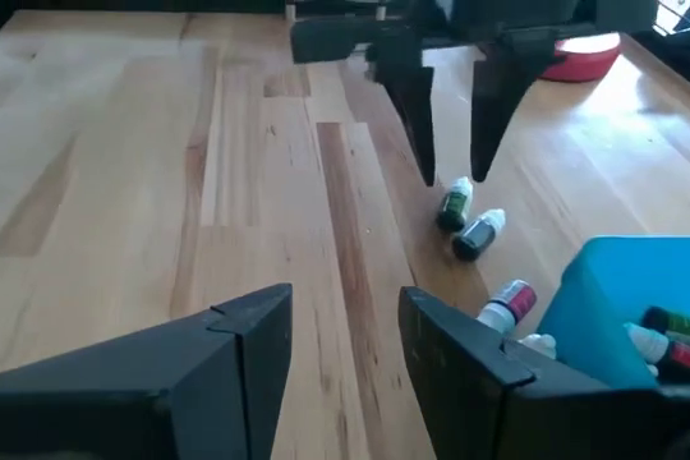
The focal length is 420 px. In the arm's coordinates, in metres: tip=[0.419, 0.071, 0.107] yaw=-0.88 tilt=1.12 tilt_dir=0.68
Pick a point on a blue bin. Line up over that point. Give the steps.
Blue bin: pixel (629, 274)
Where the gripper would land: (334, 438)
Error right in the picture ≈ 0.150 m
Error up in the picture ≈ 0.065 m
Picture right, in the arm's axes = (cos(yaw), sin(yaw)) = (cos(-0.88), sin(-0.88)) = (0.637, -0.771)
Picture up, in the arm's axes = (-sin(yaw), cos(yaw)) = (0.771, 0.637)
Move = error right × picture right + error up × picture up = 0.150 × (0.637, -0.771) + 0.065 × (0.771, 0.637) = (0.146, -0.074) m
Target = tip + move = (0.419, 0.071) + (0.146, -0.074) = (0.565, -0.003) m
Distance to move = √(0.146² + (-0.074)²) = 0.164 m
Lined up before the move (within 0.02 m)? 0.164 ≥ 0.02, so no
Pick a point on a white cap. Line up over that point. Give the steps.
White cap: pixel (501, 314)
Where the gripper would land: (334, 438)
Error right in the picture ≈ 0.091 m
Error up in the picture ≈ 0.057 m
Picture right, in the arm's axes = (cos(yaw), sin(yaw)) = (cos(-0.88), sin(-0.88)) = (0.637, -0.771)
Picture up, in the arm's axes = (-sin(yaw), cos(yaw)) = (0.771, 0.637)
Move = error right × picture right + error up × picture up = 0.091 × (0.637, -0.771) + 0.057 × (0.771, 0.637) = (0.102, -0.034) m
Target = tip + move = (0.419, 0.071) + (0.102, -0.034) = (0.521, 0.037) m
Distance to move = √(0.102² + (-0.034)²) = 0.108 m
Lined up before the move (within 0.02 m)? 0.108 ≥ 0.02, so no
